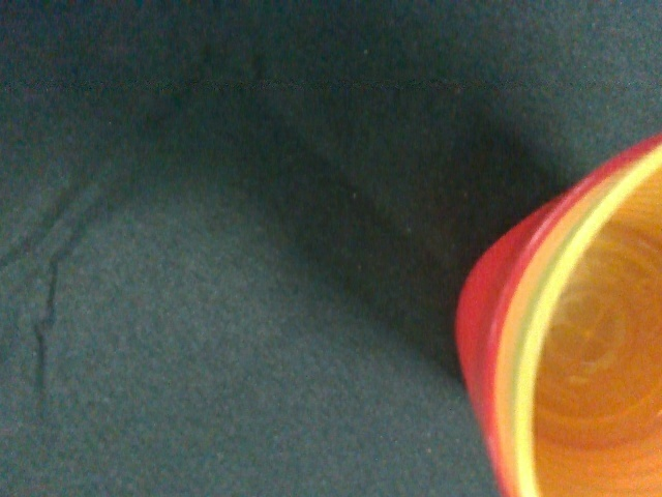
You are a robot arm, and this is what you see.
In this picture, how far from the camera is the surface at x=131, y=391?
0.175 m
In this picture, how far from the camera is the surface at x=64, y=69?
0.176 m
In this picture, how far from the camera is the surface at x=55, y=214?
0.176 m
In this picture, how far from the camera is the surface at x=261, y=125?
0.174 m
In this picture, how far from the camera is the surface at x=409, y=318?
0.173 m
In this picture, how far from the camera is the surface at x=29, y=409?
0.176 m
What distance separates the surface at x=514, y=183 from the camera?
0.172 m
